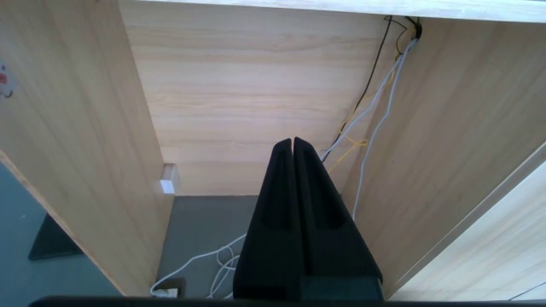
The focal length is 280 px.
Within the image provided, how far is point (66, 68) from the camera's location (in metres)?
0.49

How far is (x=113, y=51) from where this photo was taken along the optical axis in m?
0.64

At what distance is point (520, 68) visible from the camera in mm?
465

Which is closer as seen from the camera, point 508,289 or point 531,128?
point 531,128

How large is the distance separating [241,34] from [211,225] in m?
0.72

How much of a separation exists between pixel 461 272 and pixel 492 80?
0.48m

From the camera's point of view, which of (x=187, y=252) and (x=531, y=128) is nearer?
(x=531, y=128)

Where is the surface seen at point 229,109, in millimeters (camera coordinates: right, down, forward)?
(-143, -159, 896)

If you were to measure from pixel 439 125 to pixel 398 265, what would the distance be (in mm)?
409

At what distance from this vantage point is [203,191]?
3.876 ft

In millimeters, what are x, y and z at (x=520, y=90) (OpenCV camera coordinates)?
(401, -113, 464)

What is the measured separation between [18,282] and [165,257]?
448 millimetres

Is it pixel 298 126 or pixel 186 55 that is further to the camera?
pixel 298 126

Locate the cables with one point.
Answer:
(370, 108)

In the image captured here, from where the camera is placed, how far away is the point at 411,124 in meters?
0.74

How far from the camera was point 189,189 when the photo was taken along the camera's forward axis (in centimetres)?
116.4

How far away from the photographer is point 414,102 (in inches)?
28.69

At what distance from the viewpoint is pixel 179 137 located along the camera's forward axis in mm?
961
